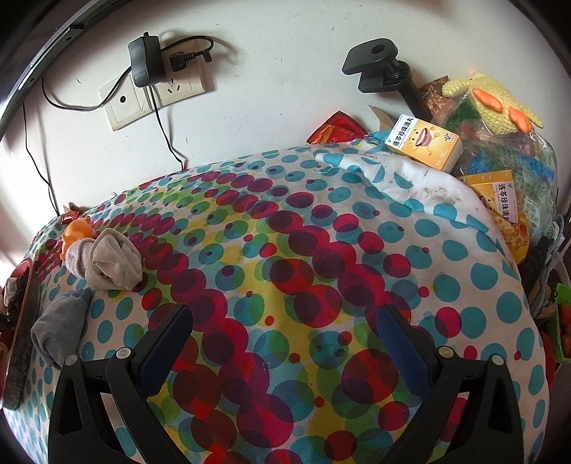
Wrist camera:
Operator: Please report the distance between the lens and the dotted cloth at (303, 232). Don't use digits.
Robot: eight inches
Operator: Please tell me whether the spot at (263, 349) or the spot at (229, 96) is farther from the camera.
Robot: the spot at (229, 96)
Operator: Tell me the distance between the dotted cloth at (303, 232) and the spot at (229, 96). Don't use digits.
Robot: nine inches
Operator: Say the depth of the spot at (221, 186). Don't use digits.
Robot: eleven inches
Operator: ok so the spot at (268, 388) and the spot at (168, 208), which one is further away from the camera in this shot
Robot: the spot at (168, 208)
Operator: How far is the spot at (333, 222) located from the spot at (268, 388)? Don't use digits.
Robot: six inches
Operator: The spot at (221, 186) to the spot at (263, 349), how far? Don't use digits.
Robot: eight inches
